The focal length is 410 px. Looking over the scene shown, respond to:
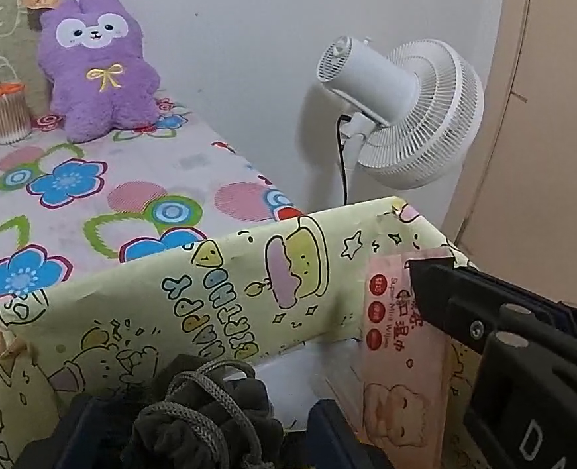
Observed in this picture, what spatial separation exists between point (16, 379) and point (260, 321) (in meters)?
0.109

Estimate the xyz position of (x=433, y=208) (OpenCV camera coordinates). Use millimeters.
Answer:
(464, -93, 1246)

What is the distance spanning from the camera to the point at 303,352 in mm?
222

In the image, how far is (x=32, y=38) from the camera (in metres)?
0.443

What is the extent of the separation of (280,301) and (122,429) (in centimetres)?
8.9

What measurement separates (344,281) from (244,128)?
0.590 m

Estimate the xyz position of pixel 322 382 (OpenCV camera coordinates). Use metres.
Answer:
(0.020, 0.079, 0.211)

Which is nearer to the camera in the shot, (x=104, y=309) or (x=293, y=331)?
(x=104, y=309)

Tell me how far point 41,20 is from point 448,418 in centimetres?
59.4

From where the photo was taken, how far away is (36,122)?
48.5 centimetres

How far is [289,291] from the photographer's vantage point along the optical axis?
0.184 metres

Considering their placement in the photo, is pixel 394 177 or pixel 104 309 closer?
pixel 104 309

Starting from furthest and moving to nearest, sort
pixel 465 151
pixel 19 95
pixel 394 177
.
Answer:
pixel 394 177 → pixel 465 151 → pixel 19 95

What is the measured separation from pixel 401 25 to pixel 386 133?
31.5cm

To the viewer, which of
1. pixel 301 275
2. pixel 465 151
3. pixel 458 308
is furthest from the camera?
pixel 465 151

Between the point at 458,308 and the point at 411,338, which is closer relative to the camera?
the point at 458,308

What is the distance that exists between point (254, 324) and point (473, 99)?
573mm

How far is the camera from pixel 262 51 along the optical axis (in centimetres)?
66.8

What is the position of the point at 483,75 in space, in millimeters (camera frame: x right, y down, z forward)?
(565, -457, 998)

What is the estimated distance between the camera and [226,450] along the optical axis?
12.2 centimetres

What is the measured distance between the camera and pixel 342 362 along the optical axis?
0.727 feet

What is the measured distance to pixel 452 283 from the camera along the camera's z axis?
119 millimetres

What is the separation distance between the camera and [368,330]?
166mm
